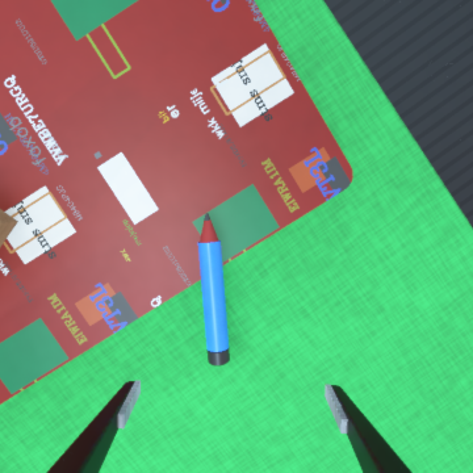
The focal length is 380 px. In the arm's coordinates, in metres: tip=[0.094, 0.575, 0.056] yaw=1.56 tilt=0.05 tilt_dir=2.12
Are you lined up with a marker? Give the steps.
Marker: at (213, 294)
Going straight down, the gripper lands at: (226, 291)
Gap right in the picture ≈ -0.008 m
Gap up in the picture ≈ 0.002 m
Picture right, in the arm's axes = (cos(yaw), sin(yaw)) = (cos(1.56), sin(1.56)) = (0.011, 1.000)
Picture up, in the arm's axes = (-sin(yaw), cos(yaw)) = (-1.000, 0.011)
Move = gap right × picture right + gap up × picture up = -0.008 × (0.011, 1.000) + 0.002 × (-1.000, 0.011) = (-0.002, -0.008) m
Goal = tip + move = (0.094, 0.575) + (-0.002, -0.008) = (0.092, 0.567) m
Distance to move = √((-0.002)² + (-0.008)²) = 0.008 m
Lined up (within 0.02 m)? 0.008 < 0.02, so yes
